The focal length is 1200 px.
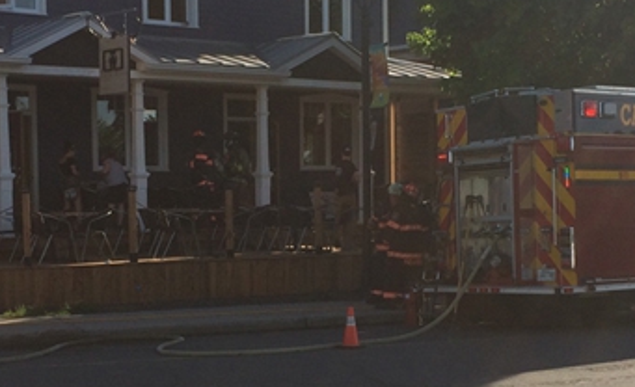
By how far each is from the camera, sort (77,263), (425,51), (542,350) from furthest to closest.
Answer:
(425,51)
(77,263)
(542,350)

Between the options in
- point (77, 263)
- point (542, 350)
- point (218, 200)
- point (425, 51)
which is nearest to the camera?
point (542, 350)

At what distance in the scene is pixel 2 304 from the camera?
53.9ft

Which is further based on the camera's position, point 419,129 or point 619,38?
point 419,129

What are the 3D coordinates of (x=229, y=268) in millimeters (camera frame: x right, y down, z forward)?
(-1361, 1172, 18660)

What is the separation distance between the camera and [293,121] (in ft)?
85.4

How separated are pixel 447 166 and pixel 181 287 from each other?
15.3 feet

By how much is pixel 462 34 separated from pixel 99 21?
7.10m

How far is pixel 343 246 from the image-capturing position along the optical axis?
21.2 m

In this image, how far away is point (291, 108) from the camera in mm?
25995

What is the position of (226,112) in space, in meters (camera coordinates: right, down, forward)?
(-1.92, -1.70, 25.17)

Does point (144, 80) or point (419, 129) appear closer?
point (144, 80)

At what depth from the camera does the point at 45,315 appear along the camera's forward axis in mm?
16195

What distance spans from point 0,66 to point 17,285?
4857mm

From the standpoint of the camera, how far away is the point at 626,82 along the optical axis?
856 inches

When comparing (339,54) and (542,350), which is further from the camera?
(339,54)

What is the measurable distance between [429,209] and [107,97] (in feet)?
30.6

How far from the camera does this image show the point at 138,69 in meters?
21.1

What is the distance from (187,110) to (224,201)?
180 inches

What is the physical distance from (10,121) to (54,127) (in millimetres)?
872

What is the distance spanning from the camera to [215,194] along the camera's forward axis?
2055 cm

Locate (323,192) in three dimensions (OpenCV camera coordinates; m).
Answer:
(0.11, -0.02, 23.86)

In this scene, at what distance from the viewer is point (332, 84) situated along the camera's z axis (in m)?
24.1
